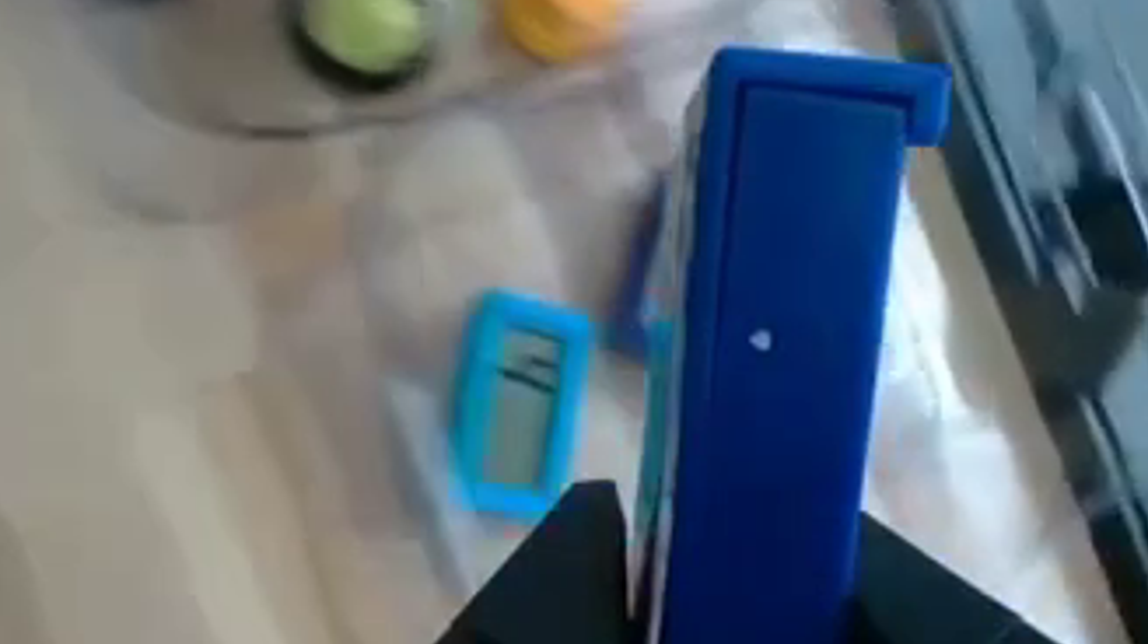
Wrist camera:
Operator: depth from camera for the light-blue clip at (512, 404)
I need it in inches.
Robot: 13.0 in
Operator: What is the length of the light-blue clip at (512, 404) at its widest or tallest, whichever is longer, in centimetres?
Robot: 6.4 cm
